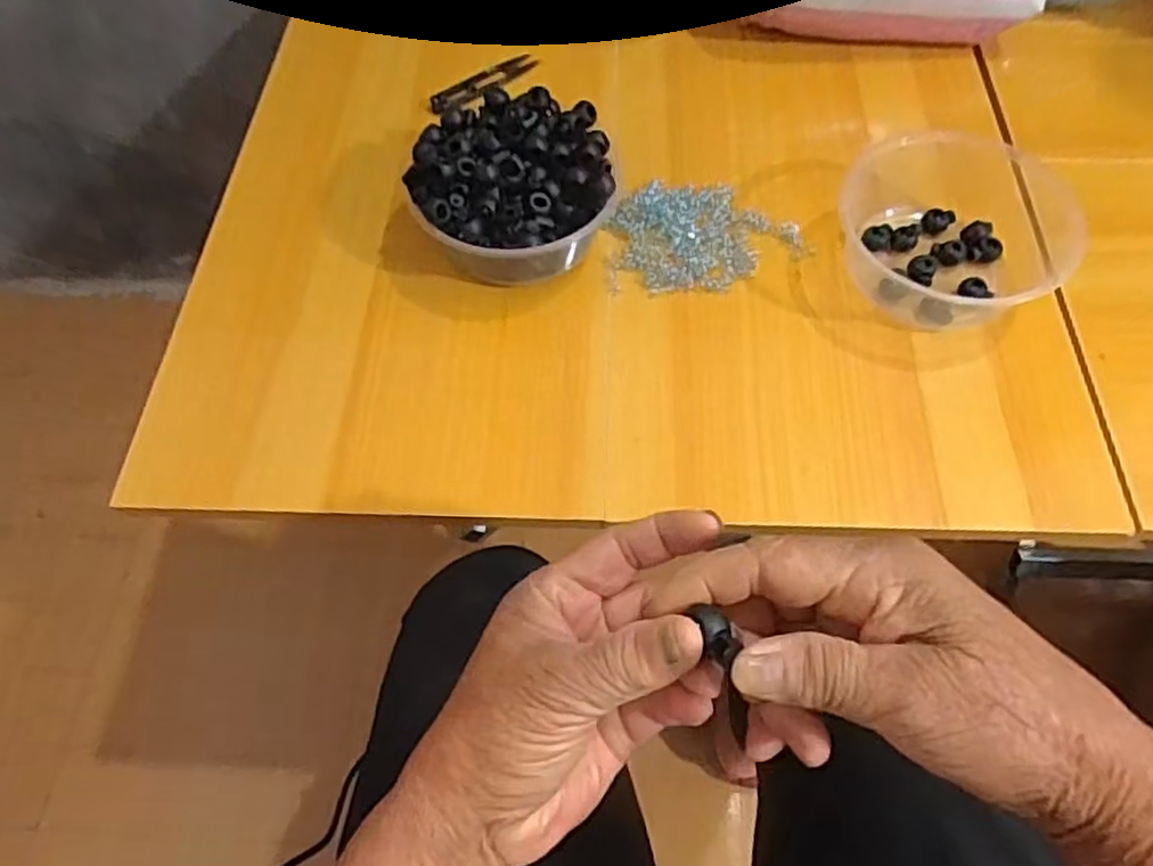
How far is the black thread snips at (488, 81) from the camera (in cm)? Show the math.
Edges: (428, 110), (535, 58)
Actual size ~ 9.9 cm
Apparent size = sqrt((535 - 428)**2 + (110 - 58)**2) = 119 px
Focal length ~ 760 px
Depth = focal length * actual size / apparent size = 760 * 9.9 / 119 = 63.2 cm
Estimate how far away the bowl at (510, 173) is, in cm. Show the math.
Edges: (401, 184), (617, 184)
Actual size ~ 14.8 cm
Apparent size = 617 - 401 = 216 px
Depth = focal length * actual size / apparent size = 760 * 14.8 / 216 = 52.1 cm
